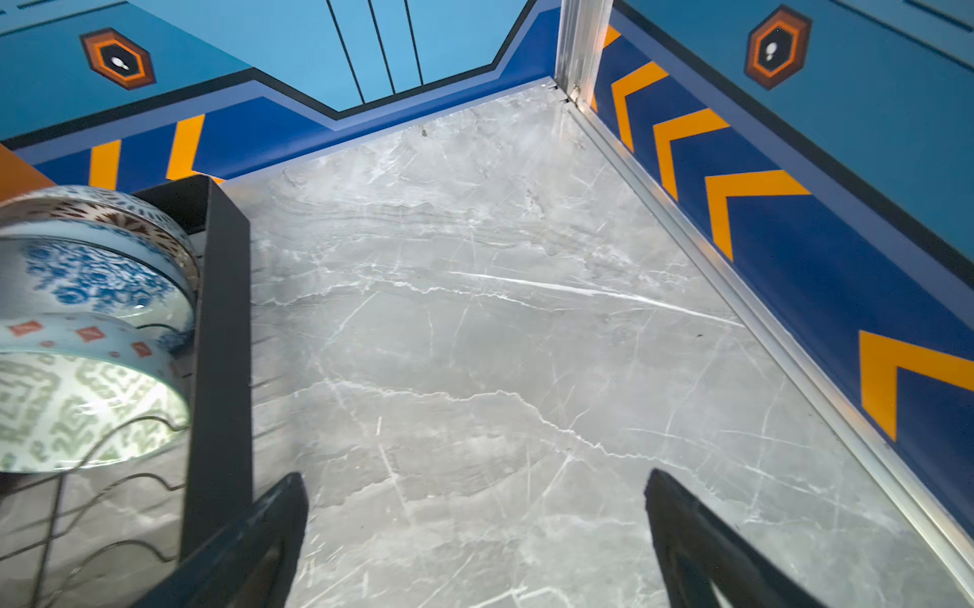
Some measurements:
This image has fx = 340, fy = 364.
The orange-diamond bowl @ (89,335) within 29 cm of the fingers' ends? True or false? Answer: True.
